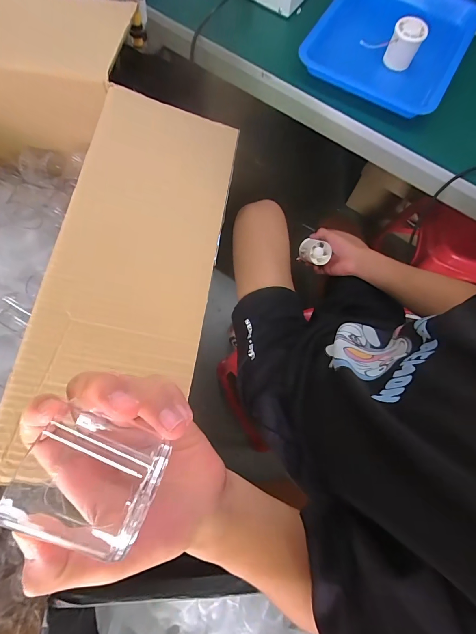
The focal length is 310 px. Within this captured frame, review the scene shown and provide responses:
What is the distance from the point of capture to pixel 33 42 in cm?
52.9

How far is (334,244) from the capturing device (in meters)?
0.671

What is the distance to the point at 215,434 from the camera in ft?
3.370

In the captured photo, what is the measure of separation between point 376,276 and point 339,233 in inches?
4.63

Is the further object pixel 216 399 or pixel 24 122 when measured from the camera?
pixel 216 399

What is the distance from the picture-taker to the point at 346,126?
0.584 meters

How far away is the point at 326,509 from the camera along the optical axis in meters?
0.287

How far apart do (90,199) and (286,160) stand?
0.765 meters

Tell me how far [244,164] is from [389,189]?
0.507 m

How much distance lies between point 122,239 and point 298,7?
57.7 cm

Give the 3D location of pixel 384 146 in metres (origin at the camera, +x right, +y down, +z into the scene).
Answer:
(0.267, -0.312, 0.574)

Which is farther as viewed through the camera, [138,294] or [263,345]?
[138,294]

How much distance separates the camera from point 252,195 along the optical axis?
48.36 inches

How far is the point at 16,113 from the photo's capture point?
1.591 feet

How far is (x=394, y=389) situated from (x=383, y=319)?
1.123 feet

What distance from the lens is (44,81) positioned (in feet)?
1.391

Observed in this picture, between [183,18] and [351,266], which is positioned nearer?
[351,266]

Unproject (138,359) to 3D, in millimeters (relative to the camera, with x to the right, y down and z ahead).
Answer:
(-219, 93, 691)

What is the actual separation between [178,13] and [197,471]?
39.62 inches

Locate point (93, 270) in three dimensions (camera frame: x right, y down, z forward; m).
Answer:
(-0.279, -0.091, 0.607)

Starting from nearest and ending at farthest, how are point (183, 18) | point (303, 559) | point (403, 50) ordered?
point (303, 559)
point (403, 50)
point (183, 18)

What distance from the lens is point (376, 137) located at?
569mm

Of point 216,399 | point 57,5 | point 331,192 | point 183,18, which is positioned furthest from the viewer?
point 331,192
